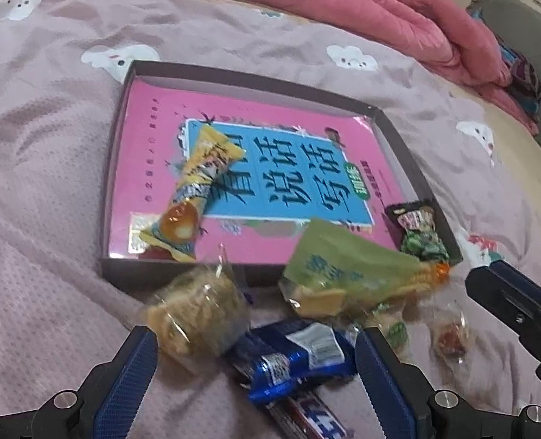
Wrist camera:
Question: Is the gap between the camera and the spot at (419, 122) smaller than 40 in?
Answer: yes

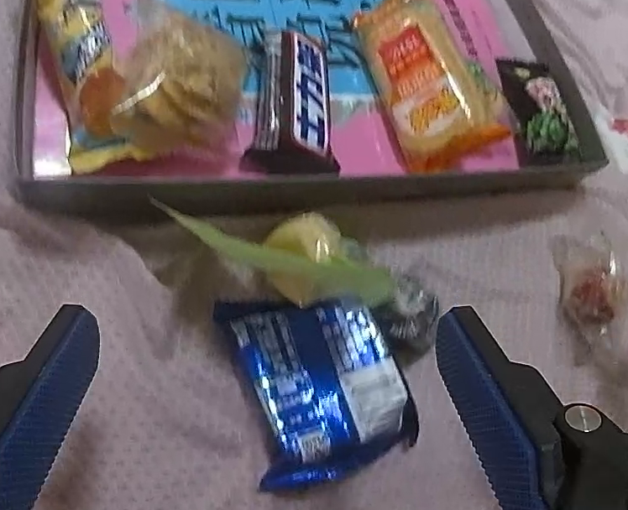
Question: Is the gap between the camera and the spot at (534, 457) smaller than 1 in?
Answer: no

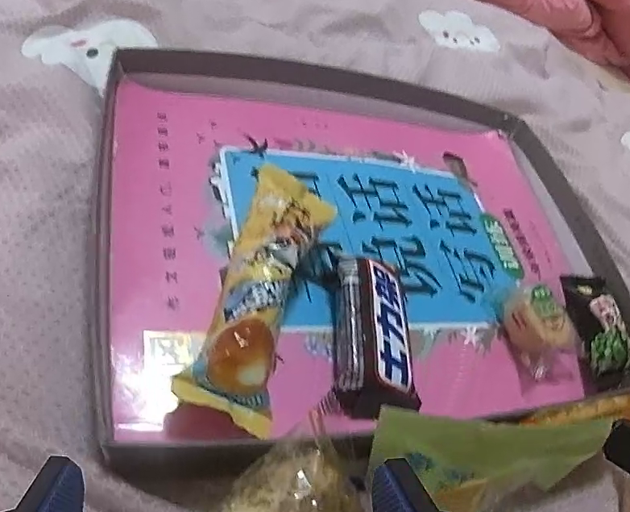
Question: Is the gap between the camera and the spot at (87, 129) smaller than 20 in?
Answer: yes

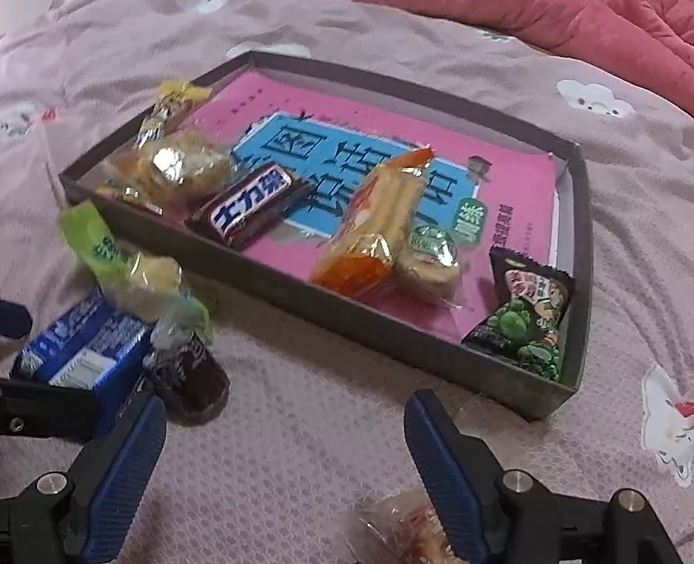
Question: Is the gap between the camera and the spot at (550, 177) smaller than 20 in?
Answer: yes

